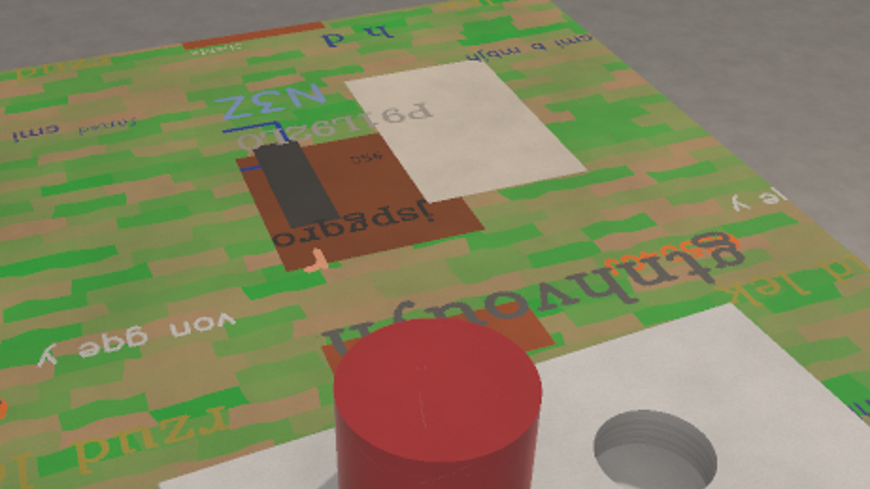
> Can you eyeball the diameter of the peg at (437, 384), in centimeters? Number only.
5.3
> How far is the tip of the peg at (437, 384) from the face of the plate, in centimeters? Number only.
4.2
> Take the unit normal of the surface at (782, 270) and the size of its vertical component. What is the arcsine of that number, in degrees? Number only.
90
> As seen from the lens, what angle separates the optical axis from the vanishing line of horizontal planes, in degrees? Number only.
36
